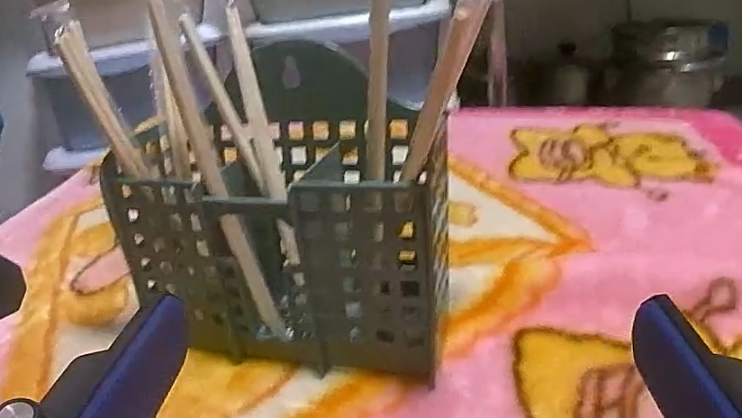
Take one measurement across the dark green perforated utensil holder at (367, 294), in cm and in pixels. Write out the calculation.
Actual size ≈ 17.3 cm
Edges: (263, 357), (292, 42)
Apparent size = √((292 − 263)² + (357 − 42)²) = 316 px
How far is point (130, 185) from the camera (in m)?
0.258
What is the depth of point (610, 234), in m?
0.385
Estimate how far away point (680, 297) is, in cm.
29.7
